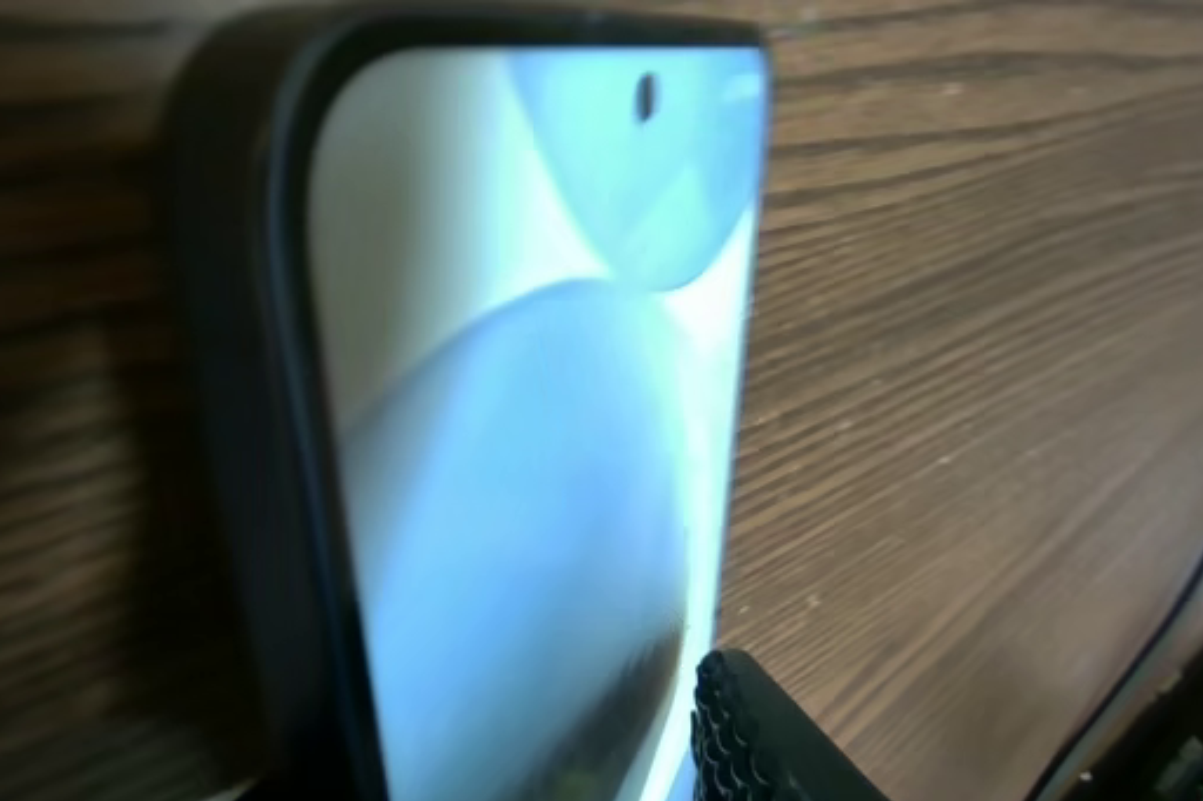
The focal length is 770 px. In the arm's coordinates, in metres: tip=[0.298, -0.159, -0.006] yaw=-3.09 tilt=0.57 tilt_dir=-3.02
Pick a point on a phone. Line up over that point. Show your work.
Phone: at (464, 177)
Going straight down, the gripper lands at: (527, 693)
Gap right in the picture ≈ -0.008 m
Gap up in the picture ≈ 0.062 m
Picture right, in the arm's axes = (cos(yaw), sin(yaw)) = (cos(-3.09), sin(-3.09)) = (-0.999, -0.052)
Picture up, in the arm's axes = (-sin(yaw), cos(yaw)) = (0.052, -0.999)
Move = gap right · picture right + gap up · picture up = -0.008 · (-0.999, -0.052) + 0.062 · (0.052, -0.999) = (0.011, -0.062) m
Target = tip + move = (0.298, -0.159) + (0.011, -0.062) = (0.309, -0.221) m
Distance to move = √(0.011² + (-0.062)²) = 0.063 m
Lined up already (within 0.02 m)? 0.063 ≥ 0.02, so no
